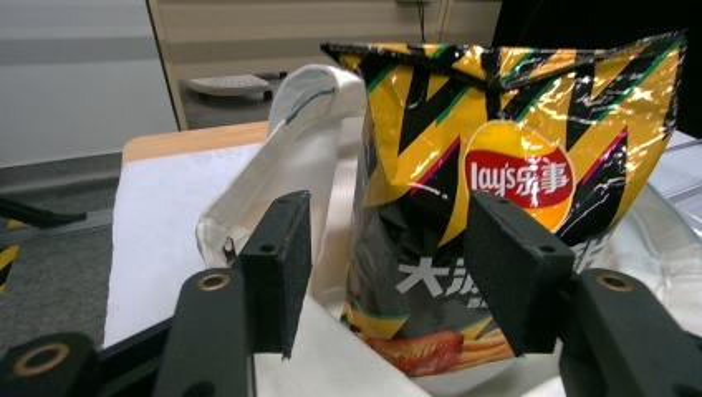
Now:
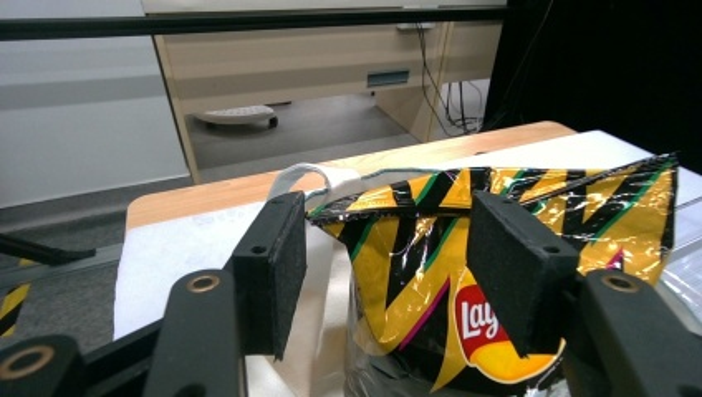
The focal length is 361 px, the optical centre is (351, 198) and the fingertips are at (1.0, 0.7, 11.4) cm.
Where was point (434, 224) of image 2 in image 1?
[446, 85]
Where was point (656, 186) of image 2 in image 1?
[663, 65]
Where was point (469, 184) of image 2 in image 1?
[479, 59]
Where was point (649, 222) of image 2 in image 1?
[655, 100]
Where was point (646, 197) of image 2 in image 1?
[652, 76]
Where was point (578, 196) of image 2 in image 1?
[585, 76]
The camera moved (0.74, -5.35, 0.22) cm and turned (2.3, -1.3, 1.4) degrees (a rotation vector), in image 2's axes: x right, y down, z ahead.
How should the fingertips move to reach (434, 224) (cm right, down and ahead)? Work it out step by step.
Match in image 1: (446, 85)
Lens distortion: small
Corrected for the turn = (446, 85) rotated by (-2.3, 1.3, -1.4) degrees = (451, 98)
Disparity in y = 98 - 224 = -126 px
Pixels from centre = 98 - 198 = -100 px
Depth = (focal length * move down - pixels from centre * move ahead) / disparity = (361 * (-5.35) - (-100) * 0.22) / (-126) = (-1931.35 - (-22)) / (-126) = -1909.35 / (-126) = 15.2 cm
Right of the camera = (x - centre x) * depth / focal length = (434 - 351) * 15.2 / 361 = 3.5 cm
Down from the camera = (y - centre y) * depth / focal length = (224 - 198) * 15.2 / 361 = 1.1 cm
Offset = (right, down, depth) - fingertips = (3.5, 1.1, 15.2) - (1.0, 0.7, 11.4) = (2.5, 0.4, 3.8) cm
Between the fingers? no
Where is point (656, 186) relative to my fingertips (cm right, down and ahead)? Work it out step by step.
Match in image 1: (663, 65)
Lens distortion: small
Corrected for the turn = (663, 65) rotated by (-2.3, 1.3, -1.4) degrees = (670, 71)
Disparity in y = 71 - 186 = -115 px
Pixels from centre = 71 - 198 = -127 px
Depth = (focal length * move down - pixels from centre * move ahead) / disparity = (361 * (-5.35) - (-127) * 0.22) / (-115) = (-1931.35 - (-27.94)) / (-115) = -1903.41 / (-115) = 16.6 cm
Right of the camera ≈ 14.2 cm
Down from the camera ≈ -0.6 cm
Offset = (right, down, depth) - fingertips = (14.2, -0.6, 16.6) - (1.0, 0.7, 11.4) = (13.2, -1.3, 5.2) cm
Between the fingers? no
